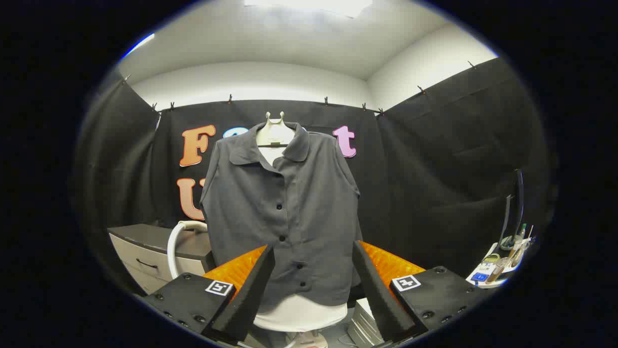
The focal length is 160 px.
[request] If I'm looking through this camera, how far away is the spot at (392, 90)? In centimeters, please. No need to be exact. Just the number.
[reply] 181
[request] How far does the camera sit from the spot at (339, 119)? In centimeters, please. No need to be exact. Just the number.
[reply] 134
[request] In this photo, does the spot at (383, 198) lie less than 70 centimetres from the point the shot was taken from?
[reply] No.
